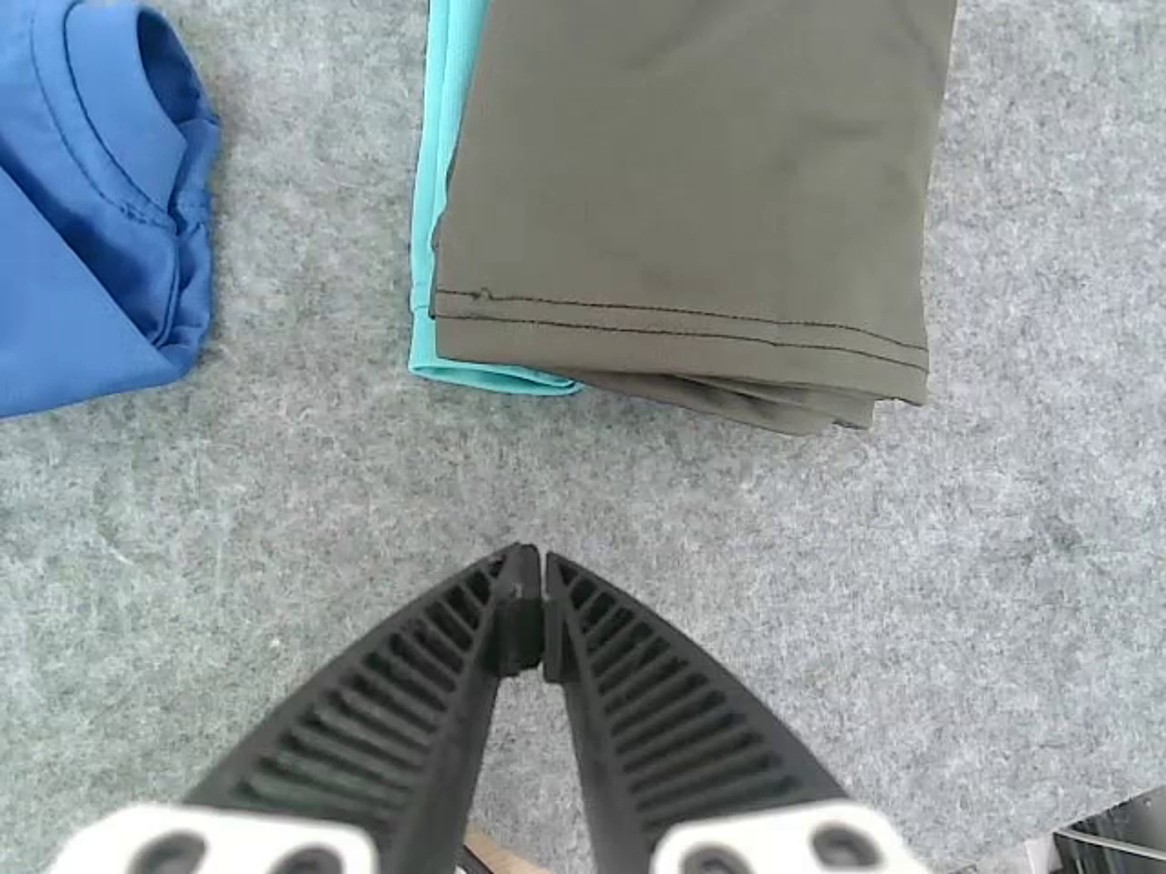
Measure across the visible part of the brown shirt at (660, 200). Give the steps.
Real size ≈ 16.1 cm
Endpoints: (416, 182), (924, 221)
Size in pixels = √((924 - 416)² + (221 - 182)²) = 509 px
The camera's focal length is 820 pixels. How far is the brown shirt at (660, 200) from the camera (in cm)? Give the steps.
Distance from the camera = focal length × real size / size in pixels = 820 × 16.1 / 509 = 25.9 cm
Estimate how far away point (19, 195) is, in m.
0.207
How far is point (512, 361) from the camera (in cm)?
22.3
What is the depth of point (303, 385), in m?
0.250
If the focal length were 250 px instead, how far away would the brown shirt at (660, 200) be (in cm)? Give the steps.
Distance from the camera = focal length × real size / size in pixels = 250 × 16.1 / 509 = 7.9 cm
